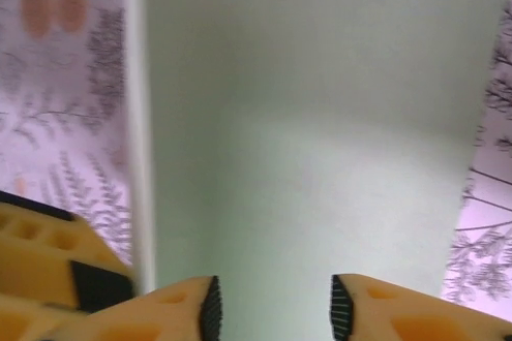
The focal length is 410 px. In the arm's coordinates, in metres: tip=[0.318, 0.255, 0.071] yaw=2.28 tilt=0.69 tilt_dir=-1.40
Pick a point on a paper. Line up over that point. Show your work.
Paper: pixel (321, 129)
Where the gripper would land: (372, 225)
Gap right in the picture: about -0.020 m
Gap up in the picture: about 0.033 m
Picture right, in the arm's axes = (cos(yaw), sin(yaw)) = (cos(2.28), sin(2.28)) = (-0.651, 0.759)
Picture up, in the arm's axes = (-sin(yaw), cos(yaw)) = (-0.759, -0.651)
Move = gap right * picture right + gap up * picture up = -0.020 * (-0.651, 0.759) + 0.033 * (-0.759, -0.651) = (-0.012, -0.037) m
Goal = tip + move = (0.318, 0.255) + (-0.012, -0.037) = (0.306, 0.218) m
Distance to move = sqrt((-0.012)^2 + (-0.037)^2) = 0.039 m
Lined up to begin with (within 0.02 m)? 0.039 >= 0.02, so no
